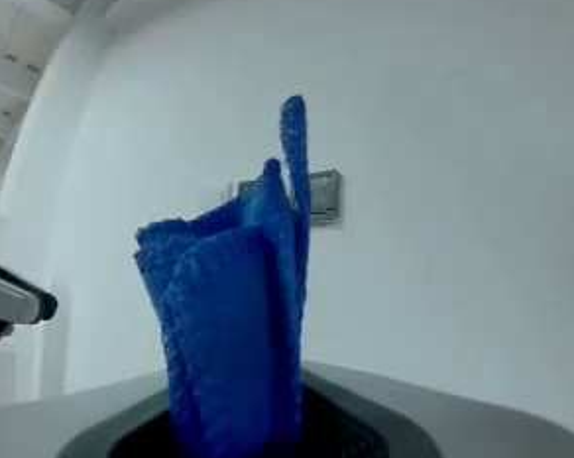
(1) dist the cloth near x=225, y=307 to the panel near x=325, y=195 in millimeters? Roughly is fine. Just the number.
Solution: 424
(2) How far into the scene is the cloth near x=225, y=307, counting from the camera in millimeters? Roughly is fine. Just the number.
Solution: 73
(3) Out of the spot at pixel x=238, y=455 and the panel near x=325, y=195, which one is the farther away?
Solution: panel near x=325, y=195
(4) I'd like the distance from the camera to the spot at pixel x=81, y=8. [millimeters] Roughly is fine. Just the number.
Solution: 1345
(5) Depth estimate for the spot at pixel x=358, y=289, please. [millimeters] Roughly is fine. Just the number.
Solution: 426
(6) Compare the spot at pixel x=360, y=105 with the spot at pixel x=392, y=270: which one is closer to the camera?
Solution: spot at pixel x=392, y=270
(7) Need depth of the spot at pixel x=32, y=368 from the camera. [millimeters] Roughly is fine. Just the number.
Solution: 1226
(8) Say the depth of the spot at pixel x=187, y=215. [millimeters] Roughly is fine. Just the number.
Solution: 686
